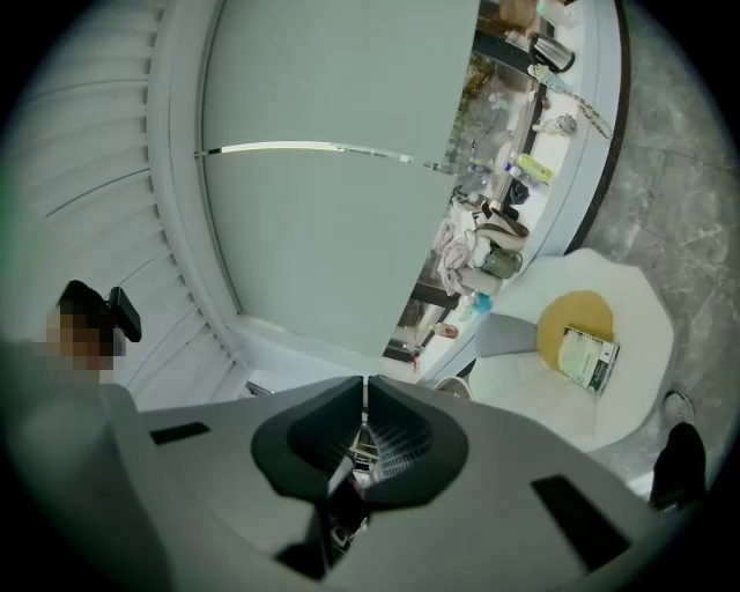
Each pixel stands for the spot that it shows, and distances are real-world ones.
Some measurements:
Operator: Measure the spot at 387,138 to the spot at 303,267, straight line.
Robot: 100cm
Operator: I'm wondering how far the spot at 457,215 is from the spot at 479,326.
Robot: 77cm
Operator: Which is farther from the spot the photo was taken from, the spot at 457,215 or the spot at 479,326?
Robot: the spot at 457,215
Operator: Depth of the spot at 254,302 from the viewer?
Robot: 168cm
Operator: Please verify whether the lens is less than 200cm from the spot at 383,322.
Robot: yes
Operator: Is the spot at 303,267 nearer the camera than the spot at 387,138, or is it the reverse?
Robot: the spot at 387,138
